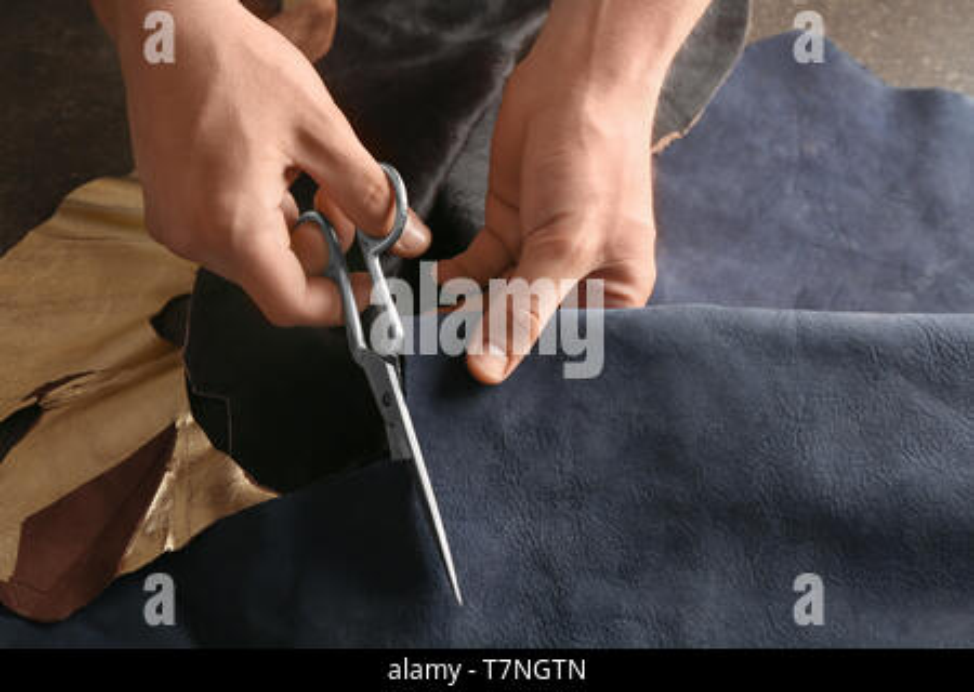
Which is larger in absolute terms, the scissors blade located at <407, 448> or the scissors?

Going by longest dimension, the larger of the scissors blade located at <407, 448> and the scissors is the scissors.

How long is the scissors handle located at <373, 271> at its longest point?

The estimated length of the scissors handle located at <373, 271> is 0.083 m.

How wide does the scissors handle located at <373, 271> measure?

A grasp on the scissors handle located at <373, 271> requires a jaw opening of about 0.025 m.

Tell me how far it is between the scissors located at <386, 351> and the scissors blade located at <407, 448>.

A straight line from the scissors located at <386, 351> to the scissors blade located at <407, 448> would be 0.044 m long.

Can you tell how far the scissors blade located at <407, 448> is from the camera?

The distance between the camera and the scissors blade located at <407, 448> comes out to 0.493 m.

